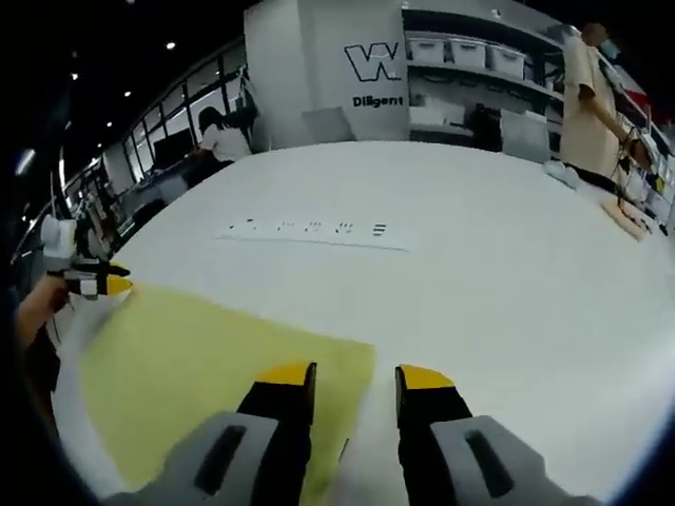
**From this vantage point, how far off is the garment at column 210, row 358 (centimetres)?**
14.3cm

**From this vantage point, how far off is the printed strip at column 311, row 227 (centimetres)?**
28.2cm

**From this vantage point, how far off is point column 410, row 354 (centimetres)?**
14.1cm

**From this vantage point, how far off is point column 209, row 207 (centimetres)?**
41.7cm

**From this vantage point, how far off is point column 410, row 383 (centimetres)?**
8.5cm

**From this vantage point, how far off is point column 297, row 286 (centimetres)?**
20.5cm

